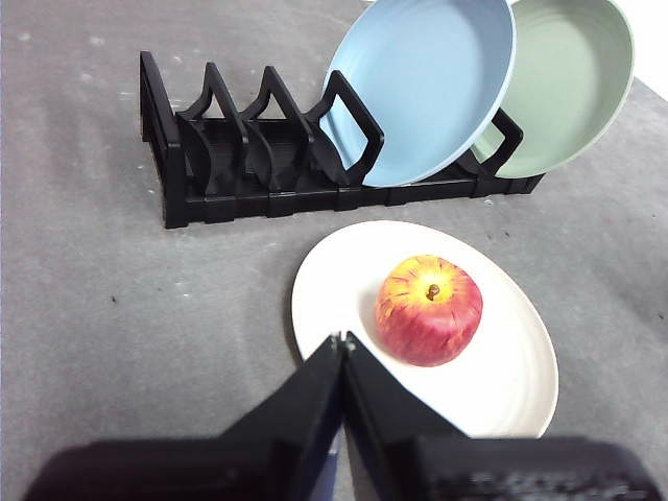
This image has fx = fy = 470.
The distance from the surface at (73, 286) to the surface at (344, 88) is 27.7cm.
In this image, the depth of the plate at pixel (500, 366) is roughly 35.3cm.
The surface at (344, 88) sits 43.5cm from the camera.
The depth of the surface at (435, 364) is 32.1cm.
